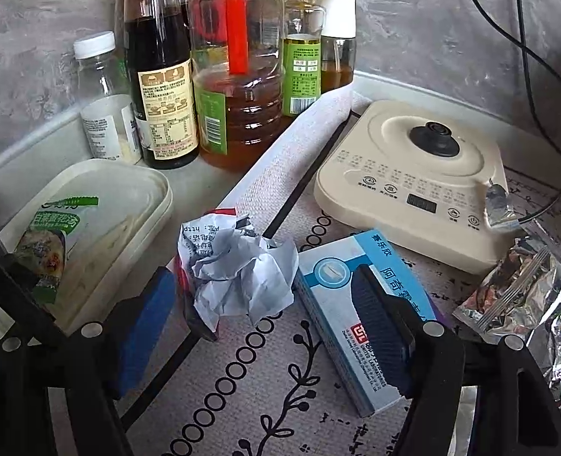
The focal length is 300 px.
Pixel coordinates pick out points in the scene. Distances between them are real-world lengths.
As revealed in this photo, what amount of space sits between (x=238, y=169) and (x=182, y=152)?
56 mm

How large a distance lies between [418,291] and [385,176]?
104 millimetres

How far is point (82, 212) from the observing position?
7.23 inches

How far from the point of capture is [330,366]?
0.155 m

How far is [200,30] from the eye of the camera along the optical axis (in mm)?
192

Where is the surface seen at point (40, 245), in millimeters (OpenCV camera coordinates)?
(-160, 17, 156)

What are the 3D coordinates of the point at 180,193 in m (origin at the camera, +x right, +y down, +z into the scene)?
(-0.087, -0.029, 0.252)

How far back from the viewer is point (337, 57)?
288 mm

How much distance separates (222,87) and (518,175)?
1.192 ft

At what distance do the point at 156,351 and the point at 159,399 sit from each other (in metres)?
0.029

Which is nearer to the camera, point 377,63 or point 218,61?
point 218,61

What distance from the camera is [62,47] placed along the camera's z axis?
20.3 centimetres

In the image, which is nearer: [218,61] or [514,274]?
[514,274]

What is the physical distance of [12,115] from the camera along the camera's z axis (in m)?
0.186

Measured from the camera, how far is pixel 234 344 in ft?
0.535

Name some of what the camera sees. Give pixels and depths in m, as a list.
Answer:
- crumpled white paper ball [237, 271]: 0.136 m
- white food tray [104, 222]: 0.199 m
- blue medicine box [331, 309]: 0.156 m

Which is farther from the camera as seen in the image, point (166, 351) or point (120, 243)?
point (120, 243)

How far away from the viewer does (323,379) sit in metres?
0.150
